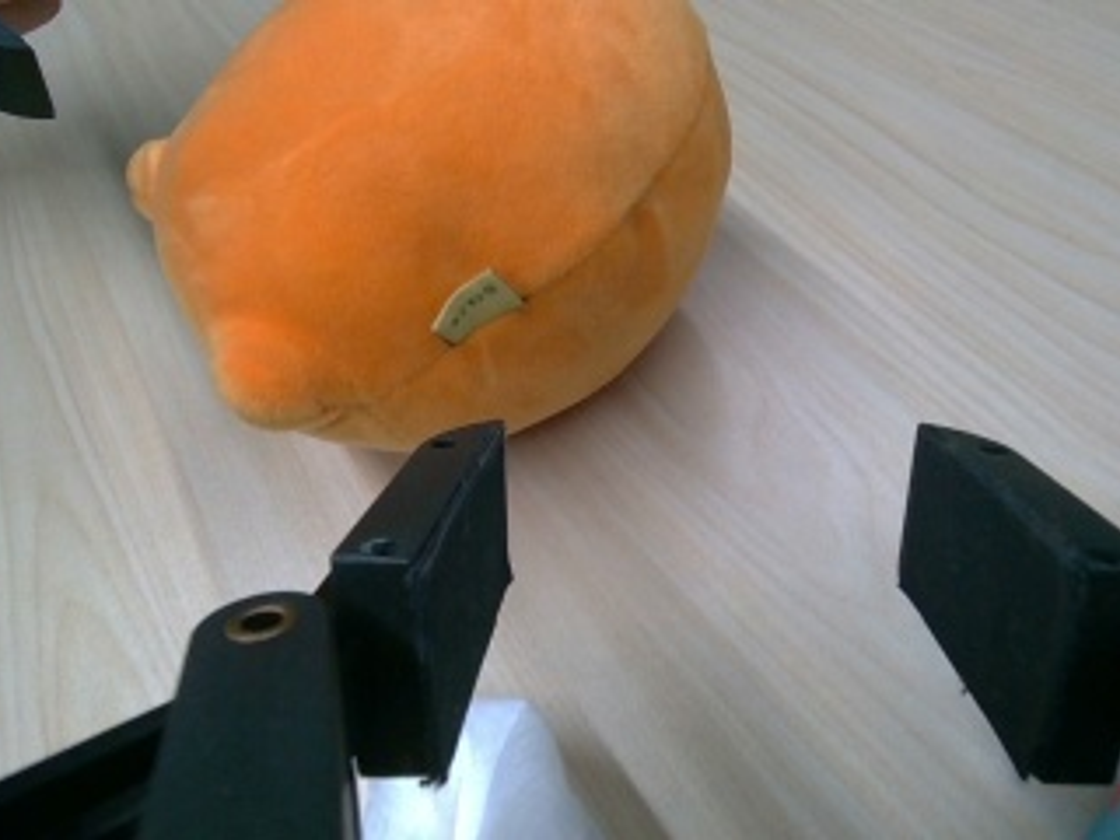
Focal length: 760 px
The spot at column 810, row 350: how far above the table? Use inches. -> approximately 0.0 inches
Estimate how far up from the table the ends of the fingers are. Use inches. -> approximately 3.2 inches
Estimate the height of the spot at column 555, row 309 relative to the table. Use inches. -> approximately 2.4 inches
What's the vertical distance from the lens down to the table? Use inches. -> approximately 7.0 inches
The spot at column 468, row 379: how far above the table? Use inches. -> approximately 2.1 inches
